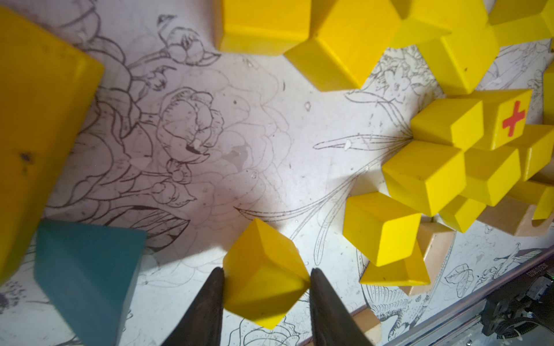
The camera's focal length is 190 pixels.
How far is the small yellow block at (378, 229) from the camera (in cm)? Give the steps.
True size ≈ 4.0 cm
Edge pixels: (371, 261), (387, 196)
Size in pixels = √((387 - 371)² + (261 - 196)²) = 67 px
Depth = focal length · true size / size in pixels = 190 · 4.0 / 67 = 11.3 cm
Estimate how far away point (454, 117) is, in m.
0.113
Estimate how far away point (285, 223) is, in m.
0.123
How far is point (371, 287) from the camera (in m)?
0.172
